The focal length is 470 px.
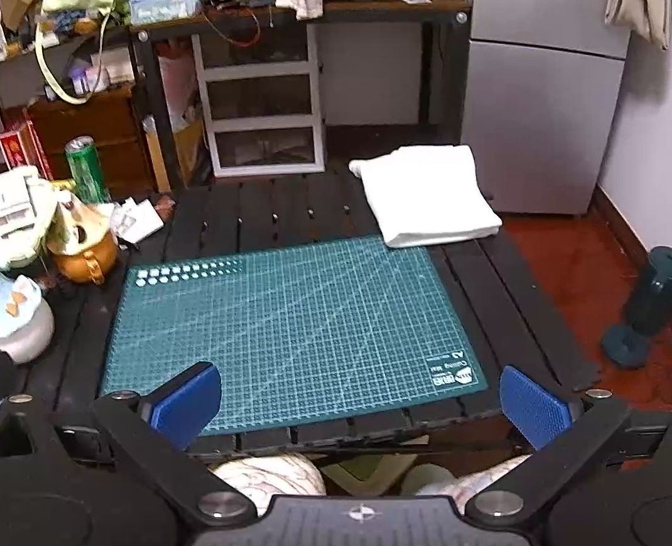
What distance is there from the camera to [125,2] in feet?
3.982

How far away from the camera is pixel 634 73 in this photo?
1.141m

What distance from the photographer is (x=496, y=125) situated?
1296 millimetres

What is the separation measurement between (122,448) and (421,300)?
546 millimetres

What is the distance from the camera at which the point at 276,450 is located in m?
0.455

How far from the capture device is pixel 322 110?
1.663 metres

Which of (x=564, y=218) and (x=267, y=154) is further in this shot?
(x=267, y=154)

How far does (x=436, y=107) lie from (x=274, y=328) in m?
1.506

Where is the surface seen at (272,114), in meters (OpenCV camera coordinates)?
(-0.241, -0.591, 1.670)

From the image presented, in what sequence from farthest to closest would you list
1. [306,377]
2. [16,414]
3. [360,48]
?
[360,48], [306,377], [16,414]

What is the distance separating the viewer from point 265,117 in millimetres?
1674

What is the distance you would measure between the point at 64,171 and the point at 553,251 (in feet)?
6.009

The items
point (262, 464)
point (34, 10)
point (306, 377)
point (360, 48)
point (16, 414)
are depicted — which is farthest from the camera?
point (360, 48)

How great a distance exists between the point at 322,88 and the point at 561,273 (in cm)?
113.5

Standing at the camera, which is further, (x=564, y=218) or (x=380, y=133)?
(x=380, y=133)

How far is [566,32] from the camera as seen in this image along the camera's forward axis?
3.507 ft

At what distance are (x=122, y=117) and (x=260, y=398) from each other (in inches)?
52.80

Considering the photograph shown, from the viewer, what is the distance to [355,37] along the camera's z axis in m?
1.625

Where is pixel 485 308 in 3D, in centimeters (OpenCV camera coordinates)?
(19.2, 4.7, 57.9)

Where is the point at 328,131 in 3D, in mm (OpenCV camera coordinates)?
(-37, -591, 1893)

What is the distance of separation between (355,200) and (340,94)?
3.821ft

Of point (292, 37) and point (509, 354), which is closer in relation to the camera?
point (509, 354)

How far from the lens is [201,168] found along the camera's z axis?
5.679 ft
